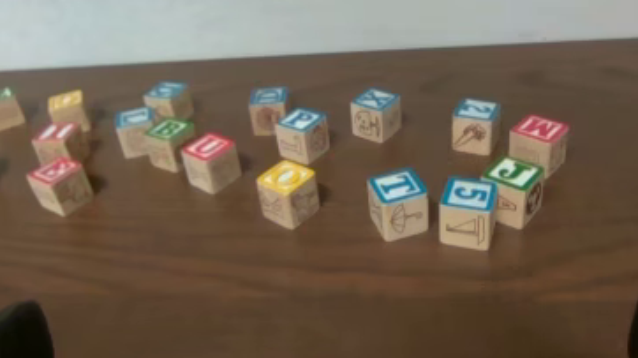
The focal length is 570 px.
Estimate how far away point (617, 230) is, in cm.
34.2
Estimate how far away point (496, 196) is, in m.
0.334
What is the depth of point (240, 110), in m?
0.531
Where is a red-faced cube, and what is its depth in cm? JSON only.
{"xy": [212, 161], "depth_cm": 41.1}
